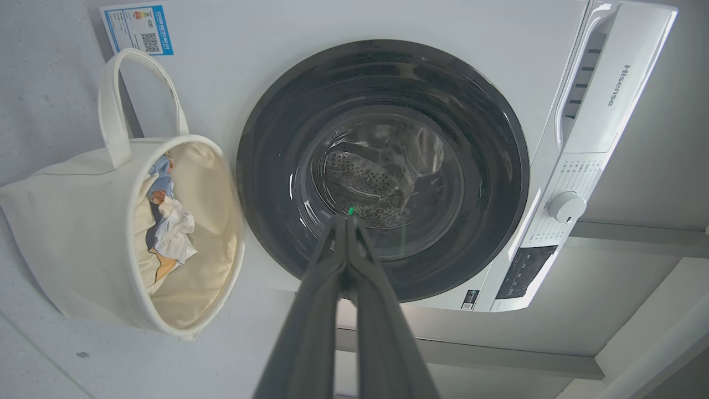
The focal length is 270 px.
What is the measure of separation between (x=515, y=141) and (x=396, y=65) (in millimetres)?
191

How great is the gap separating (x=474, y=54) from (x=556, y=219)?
312 mm

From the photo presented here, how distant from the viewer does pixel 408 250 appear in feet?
1.767

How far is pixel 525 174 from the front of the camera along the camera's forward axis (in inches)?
15.18

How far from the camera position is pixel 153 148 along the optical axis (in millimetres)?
295

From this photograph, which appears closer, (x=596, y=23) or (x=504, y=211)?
(x=596, y=23)

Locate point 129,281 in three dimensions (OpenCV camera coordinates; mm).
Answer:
(-230, 91, 277)

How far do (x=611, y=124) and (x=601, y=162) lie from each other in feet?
0.203

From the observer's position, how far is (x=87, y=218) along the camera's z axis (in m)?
0.283

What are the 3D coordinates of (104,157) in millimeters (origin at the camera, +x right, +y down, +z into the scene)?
(-266, -40, 287)

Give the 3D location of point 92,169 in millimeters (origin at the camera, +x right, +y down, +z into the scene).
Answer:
(-278, -26, 284)

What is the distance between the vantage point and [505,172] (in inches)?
15.65

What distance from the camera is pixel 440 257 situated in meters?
0.508

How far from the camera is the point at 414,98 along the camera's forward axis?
38.5 cm

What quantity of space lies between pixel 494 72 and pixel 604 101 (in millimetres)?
164

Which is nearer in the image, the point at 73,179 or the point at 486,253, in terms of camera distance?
the point at 73,179

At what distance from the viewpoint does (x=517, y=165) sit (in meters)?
0.381

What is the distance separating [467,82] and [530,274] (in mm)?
419

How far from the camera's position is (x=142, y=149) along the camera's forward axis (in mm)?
293

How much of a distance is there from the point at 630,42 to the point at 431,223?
0.372 m
